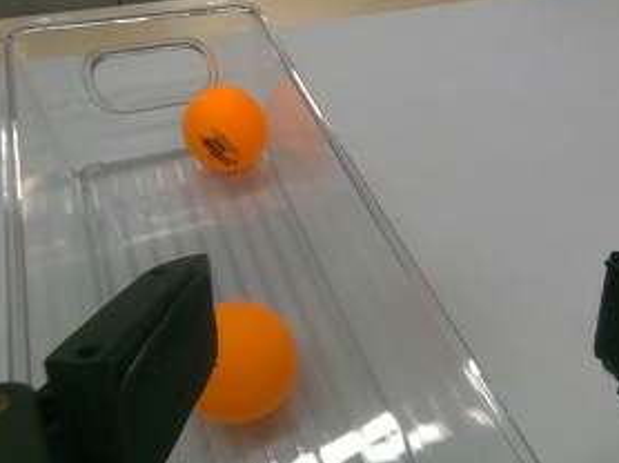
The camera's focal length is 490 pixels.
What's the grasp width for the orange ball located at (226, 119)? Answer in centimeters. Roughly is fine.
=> Probably around 4 centimeters.
